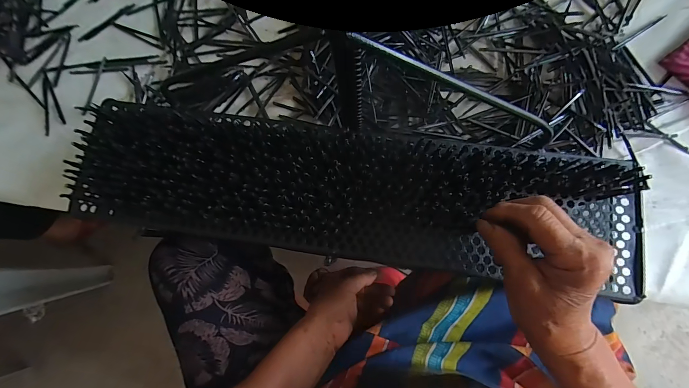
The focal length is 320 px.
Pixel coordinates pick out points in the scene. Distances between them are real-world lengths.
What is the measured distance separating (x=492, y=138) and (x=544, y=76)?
12.3 cm

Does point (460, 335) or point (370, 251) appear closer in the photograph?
point (370, 251)

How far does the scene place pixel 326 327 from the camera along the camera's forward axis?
1.253ft

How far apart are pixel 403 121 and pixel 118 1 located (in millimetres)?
477

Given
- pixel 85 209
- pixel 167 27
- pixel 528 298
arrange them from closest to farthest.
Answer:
pixel 528 298
pixel 85 209
pixel 167 27

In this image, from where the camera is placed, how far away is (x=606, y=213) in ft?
1.102

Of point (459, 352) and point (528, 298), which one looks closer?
point (528, 298)

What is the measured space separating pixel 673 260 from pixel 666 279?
25 mm

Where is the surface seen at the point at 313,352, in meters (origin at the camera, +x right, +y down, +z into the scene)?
(-0.034, 0.178, 0.361)

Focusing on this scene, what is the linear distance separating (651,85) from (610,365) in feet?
1.249

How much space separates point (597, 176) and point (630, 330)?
85.7cm

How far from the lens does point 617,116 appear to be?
0.410 m

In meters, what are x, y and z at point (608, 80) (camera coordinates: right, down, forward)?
(0.342, -0.147, 0.411)

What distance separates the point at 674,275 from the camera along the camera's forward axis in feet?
1.265

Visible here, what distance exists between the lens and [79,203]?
367 mm

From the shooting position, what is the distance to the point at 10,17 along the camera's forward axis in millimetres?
497

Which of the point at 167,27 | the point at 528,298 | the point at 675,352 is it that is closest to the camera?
the point at 528,298

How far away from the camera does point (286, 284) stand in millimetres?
545

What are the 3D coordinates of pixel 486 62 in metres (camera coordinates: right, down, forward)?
(0.197, -0.182, 0.442)

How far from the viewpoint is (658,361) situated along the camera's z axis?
866 mm

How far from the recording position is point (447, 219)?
33.5cm

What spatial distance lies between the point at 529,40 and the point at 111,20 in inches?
24.50
